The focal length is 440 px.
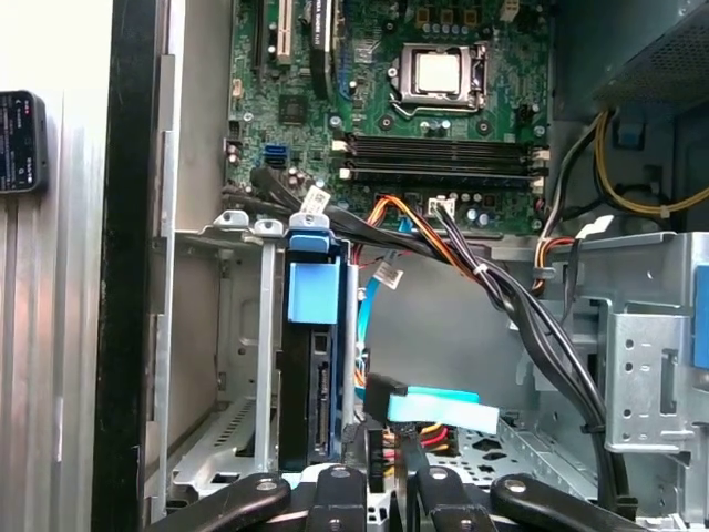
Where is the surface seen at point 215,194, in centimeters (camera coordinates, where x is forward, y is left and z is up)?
(31.0, 9.9, 5.4)

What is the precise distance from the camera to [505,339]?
35.3cm

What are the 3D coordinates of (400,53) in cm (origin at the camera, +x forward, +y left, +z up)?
(33.3, -3.5, 16.6)

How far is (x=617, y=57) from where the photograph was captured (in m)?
0.263

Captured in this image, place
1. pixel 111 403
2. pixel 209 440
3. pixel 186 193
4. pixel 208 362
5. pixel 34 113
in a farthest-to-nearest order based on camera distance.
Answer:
pixel 34 113 → pixel 208 362 → pixel 186 193 → pixel 209 440 → pixel 111 403

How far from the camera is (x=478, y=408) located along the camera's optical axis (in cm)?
13.9

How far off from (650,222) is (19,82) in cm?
50.7

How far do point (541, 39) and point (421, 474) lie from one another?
13.68 inches

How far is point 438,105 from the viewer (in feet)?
1.089

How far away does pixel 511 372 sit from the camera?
0.354m

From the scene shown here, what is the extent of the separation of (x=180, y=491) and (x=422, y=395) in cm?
11.7

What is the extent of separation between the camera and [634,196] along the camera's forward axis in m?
0.346

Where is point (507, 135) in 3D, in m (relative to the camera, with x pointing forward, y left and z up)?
(0.336, -0.118, 0.104)

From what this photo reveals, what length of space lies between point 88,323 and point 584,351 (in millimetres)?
391

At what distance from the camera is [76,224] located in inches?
13.54

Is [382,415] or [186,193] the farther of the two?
[186,193]

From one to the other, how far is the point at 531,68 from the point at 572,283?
0.581 ft

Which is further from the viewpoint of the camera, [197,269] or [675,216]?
[675,216]

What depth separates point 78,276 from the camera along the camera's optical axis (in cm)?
34.4

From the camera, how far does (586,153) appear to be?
338 mm

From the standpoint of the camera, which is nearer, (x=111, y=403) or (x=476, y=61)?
(x=111, y=403)

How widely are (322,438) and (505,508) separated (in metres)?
0.113

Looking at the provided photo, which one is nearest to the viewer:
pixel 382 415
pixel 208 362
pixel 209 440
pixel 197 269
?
pixel 382 415
